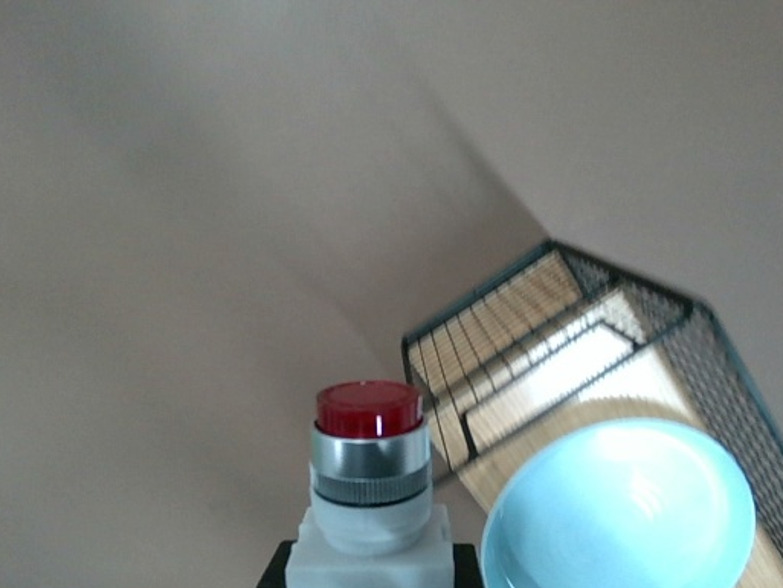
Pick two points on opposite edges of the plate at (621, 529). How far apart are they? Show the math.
Physical size ~ 18.3 cm
Edges: (486, 527), (754, 536)
Size in the image = sqrt((754 - 486)**2 + (536 - 527)**2) = 268 px
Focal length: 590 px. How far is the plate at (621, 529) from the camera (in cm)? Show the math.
Depth = focal length * physical size / size in the image = 590 * 18.3 / 268 = 40.3 cm
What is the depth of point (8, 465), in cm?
53.8
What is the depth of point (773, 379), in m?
0.550
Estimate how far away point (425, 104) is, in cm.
46.1
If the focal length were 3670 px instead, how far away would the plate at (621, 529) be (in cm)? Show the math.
Depth = focal length * physical size / size in the image = 3670 * 18.3 / 268 = 250.6 cm
